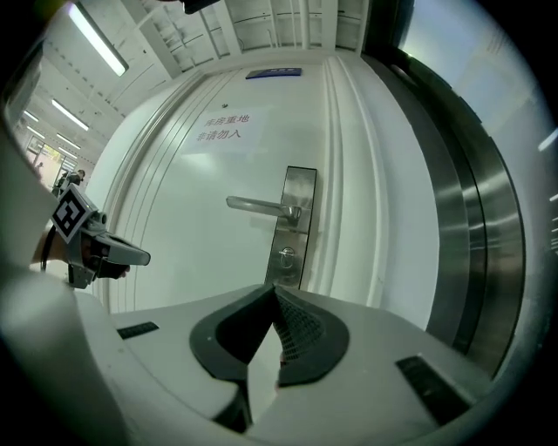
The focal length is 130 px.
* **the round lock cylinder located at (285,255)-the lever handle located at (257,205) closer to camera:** The lever handle.
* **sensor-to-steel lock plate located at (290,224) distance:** 26cm.
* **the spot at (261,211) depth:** 22cm.
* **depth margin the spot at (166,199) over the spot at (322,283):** 13cm.
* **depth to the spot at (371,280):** 18cm.
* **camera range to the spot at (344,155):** 25cm.
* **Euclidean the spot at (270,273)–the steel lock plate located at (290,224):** 11cm.
